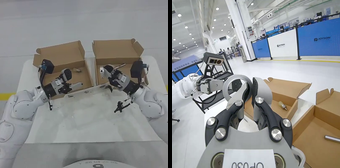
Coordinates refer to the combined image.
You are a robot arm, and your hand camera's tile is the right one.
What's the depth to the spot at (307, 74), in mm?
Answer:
approx. 1878 millimetres
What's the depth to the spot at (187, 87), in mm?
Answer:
approx. 310 millimetres
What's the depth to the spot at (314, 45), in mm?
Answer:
approx. 2368 millimetres
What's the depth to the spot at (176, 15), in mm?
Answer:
approx. 2909 millimetres
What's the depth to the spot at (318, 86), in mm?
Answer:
approx. 1458 millimetres
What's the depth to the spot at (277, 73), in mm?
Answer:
approx. 2386 millimetres
